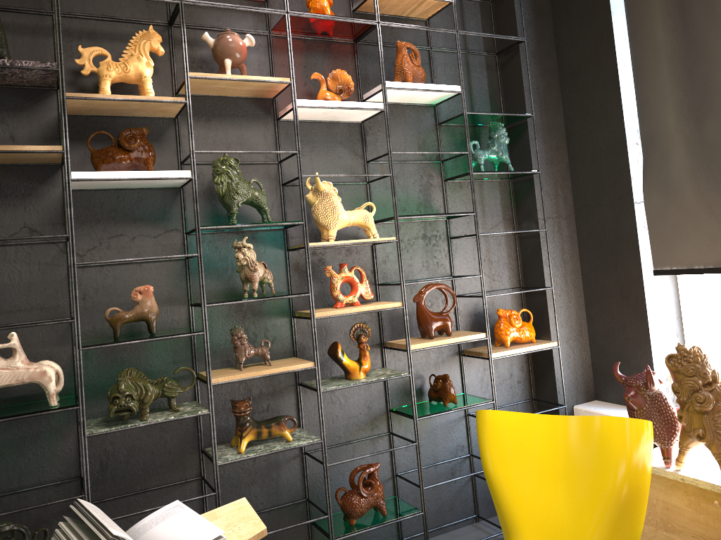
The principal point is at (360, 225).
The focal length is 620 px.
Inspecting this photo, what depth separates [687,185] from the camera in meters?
3.14

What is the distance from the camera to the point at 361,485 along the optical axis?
2979 millimetres

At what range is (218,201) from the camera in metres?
3.02

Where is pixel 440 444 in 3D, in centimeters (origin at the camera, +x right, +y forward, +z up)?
(44, 345, -122)

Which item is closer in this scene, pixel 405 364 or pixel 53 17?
pixel 53 17

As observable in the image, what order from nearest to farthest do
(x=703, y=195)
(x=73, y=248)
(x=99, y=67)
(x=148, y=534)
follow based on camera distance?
(x=148, y=534), (x=73, y=248), (x=99, y=67), (x=703, y=195)

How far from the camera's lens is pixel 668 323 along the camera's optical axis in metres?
3.47

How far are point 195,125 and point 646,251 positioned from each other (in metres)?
2.50

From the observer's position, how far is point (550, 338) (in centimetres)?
365

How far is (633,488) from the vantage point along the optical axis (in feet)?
6.97

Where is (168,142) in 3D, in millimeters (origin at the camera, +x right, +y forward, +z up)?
(-906, 2941, 390)

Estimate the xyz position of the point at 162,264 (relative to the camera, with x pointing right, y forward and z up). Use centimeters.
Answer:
(-91, 287, -18)

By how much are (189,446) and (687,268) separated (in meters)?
2.59

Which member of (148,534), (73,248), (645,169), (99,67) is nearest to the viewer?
(148,534)

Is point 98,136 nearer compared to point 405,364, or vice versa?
point 98,136

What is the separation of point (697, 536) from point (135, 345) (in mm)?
2500

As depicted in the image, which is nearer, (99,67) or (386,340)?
(99,67)

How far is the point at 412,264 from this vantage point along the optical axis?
11.4ft

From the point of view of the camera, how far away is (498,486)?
234cm

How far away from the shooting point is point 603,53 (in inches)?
141

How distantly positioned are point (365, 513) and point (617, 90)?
2.64 m

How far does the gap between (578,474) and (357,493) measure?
1.17m

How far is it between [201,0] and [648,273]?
277 cm
